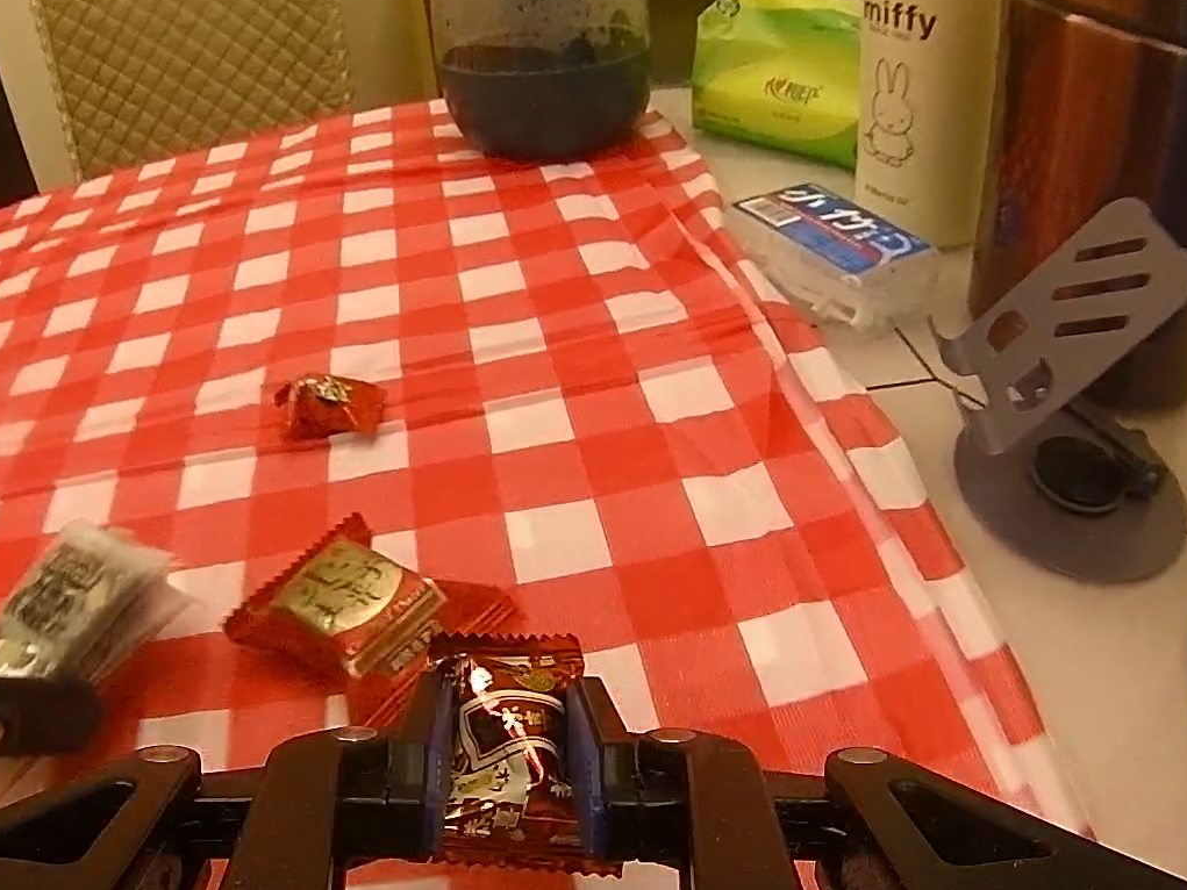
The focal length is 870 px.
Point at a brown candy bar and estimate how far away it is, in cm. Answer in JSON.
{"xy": [320, 406], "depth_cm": 30.2}
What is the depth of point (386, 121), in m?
0.577
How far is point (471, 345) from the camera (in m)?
0.339
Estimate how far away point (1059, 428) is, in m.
0.263
